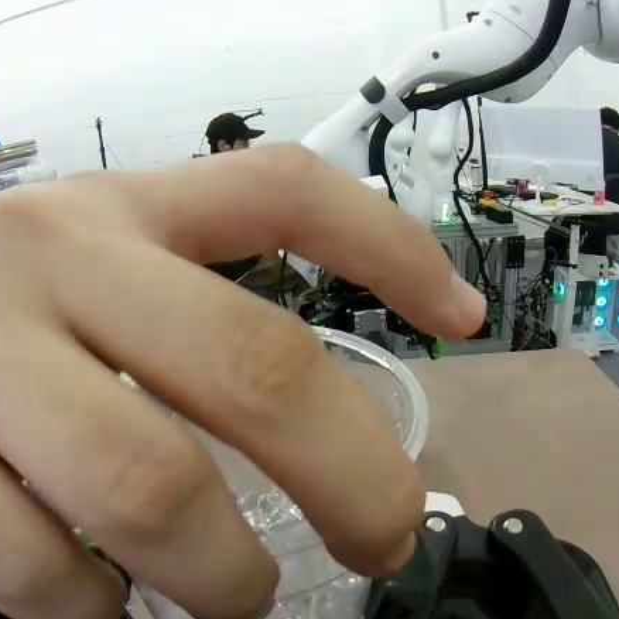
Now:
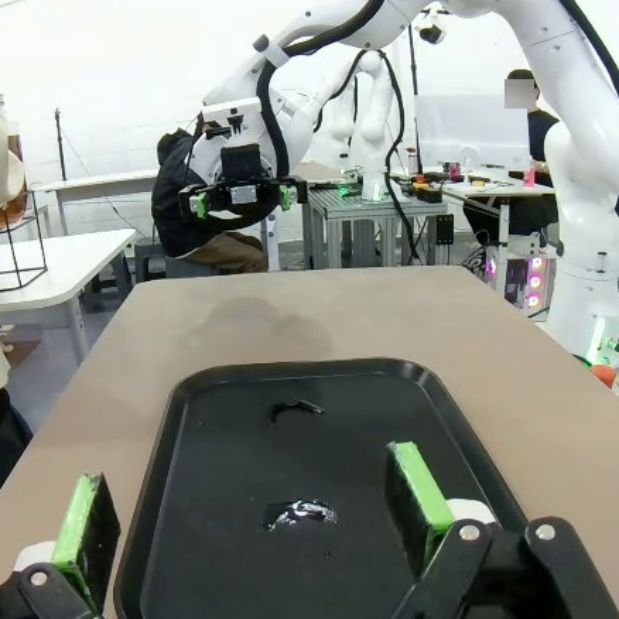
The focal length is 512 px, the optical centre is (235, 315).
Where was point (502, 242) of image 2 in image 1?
[572, 264]
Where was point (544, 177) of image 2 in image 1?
[614, 193]
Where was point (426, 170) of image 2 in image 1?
[491, 183]
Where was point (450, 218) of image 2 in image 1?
[521, 240]
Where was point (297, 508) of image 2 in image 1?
out of view
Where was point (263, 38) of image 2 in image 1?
[376, 85]
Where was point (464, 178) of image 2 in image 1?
[534, 196]
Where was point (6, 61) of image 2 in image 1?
[43, 67]
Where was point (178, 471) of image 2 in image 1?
out of view
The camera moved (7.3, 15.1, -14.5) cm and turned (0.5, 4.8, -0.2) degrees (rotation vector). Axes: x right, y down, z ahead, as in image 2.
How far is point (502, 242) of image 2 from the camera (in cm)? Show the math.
Match in image 1: (572, 264)
Lens distortion: too large to triangulate
Depth by eye ≈ 236.6 cm
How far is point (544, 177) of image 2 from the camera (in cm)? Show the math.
Match in image 1: (614, 193)
Lens distortion: too large to triangulate
Depth by eye ≈ 232.1 cm
